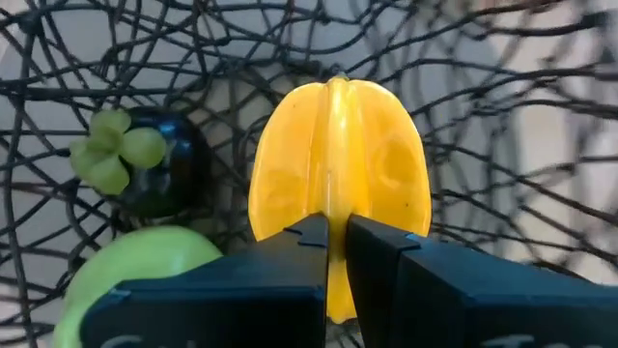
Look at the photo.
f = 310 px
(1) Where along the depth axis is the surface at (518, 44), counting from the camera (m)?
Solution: 0.176 meters
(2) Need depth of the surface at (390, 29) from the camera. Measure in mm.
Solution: 223 millimeters
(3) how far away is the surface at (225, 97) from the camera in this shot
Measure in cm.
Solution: 22.2 centimeters
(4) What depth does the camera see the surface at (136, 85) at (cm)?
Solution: 21.0 centimeters
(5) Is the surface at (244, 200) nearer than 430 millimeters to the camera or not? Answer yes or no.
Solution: Yes
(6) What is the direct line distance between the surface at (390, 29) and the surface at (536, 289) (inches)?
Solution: 8.6 inches
